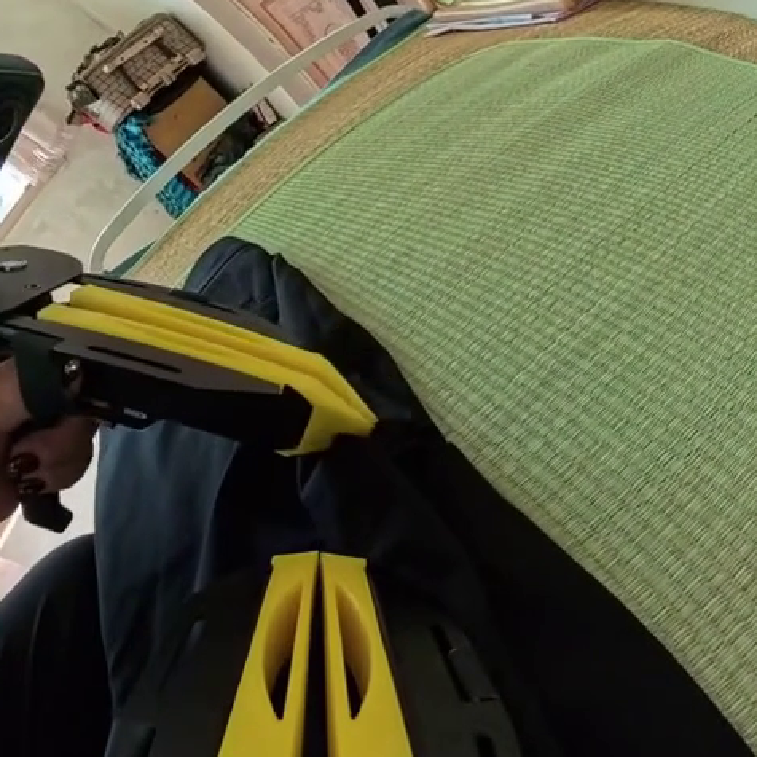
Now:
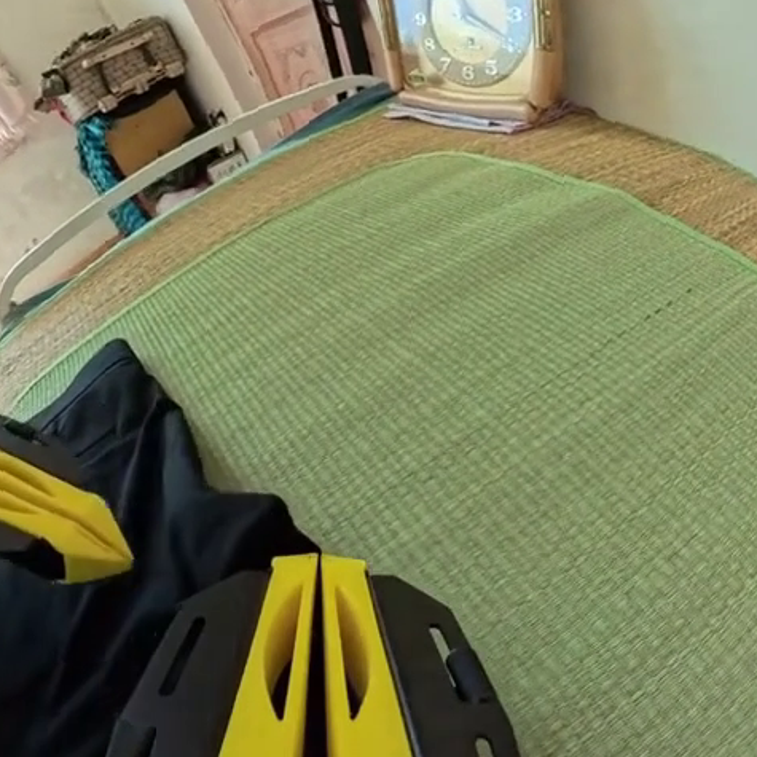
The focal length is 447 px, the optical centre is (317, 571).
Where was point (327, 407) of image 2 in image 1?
[487, 218]
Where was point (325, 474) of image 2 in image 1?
[510, 262]
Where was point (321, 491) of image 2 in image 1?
[511, 275]
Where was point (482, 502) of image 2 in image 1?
[679, 254]
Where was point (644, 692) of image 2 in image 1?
out of view
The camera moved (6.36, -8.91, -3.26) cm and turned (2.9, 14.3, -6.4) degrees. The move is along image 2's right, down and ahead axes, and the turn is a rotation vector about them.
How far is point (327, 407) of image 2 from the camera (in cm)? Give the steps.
Match in image 1: (487, 218)
Lens distortion: too large to triangulate
Estimated depth ≈ 27.8 cm
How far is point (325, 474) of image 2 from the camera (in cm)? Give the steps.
Match in image 1: (510, 262)
Lens distortion: too large to triangulate
Estimated depth ≈ 25.5 cm
